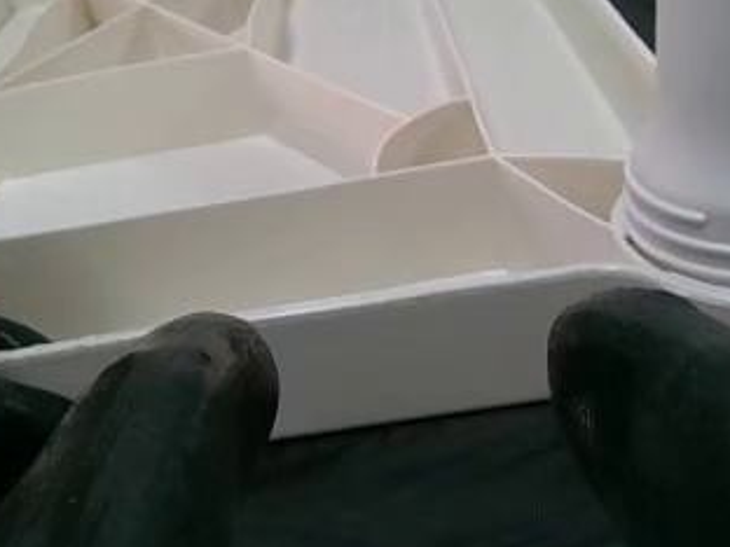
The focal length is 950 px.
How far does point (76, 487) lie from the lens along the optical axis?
0.211 feet

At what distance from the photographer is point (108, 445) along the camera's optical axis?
68 millimetres

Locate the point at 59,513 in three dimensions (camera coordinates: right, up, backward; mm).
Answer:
(-20, -16, -63)

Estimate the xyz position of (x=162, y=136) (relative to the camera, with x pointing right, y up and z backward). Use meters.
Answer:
(-0.066, 0.045, -0.306)

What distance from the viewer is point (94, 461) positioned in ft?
0.218

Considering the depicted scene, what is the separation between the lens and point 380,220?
20.9 centimetres

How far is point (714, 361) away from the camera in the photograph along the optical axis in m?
0.076

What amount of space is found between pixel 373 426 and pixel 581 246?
5.7cm

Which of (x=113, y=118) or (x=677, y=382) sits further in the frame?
(x=113, y=118)

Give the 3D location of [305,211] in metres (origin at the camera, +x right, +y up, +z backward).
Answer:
(-0.013, 0.014, -0.207)

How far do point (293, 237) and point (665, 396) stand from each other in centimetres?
14.0

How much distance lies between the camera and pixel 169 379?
0.253 ft

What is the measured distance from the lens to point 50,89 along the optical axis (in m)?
0.302

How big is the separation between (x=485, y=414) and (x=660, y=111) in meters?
0.068

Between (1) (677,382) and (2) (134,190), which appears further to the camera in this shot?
(2) (134,190)

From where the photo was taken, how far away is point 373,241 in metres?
0.211

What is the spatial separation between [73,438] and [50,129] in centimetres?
25.4

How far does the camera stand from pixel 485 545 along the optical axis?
168mm

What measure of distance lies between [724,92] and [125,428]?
128mm

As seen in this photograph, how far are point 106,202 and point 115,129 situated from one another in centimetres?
3.5
